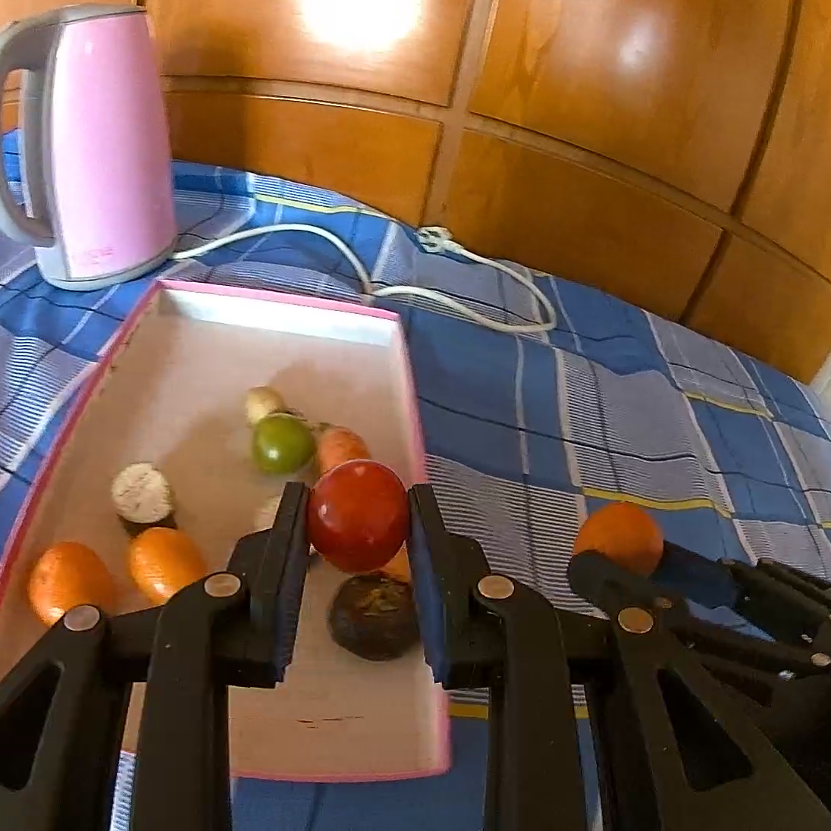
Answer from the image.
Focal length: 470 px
### Can I get the width of the red tomato at (357,507) in mm? Roughly is fine. Digits only.
24

### Is the green fruit at (281,442)'s width under 20 millimeters? True or false?
False.

### Do you think the green fruit at (281,442) or the pink kettle at (95,220) is closer to the camera?
green fruit

### distance from camera to the pink tray at (163,397) in mm? Roughly is fine. Digits only.
277

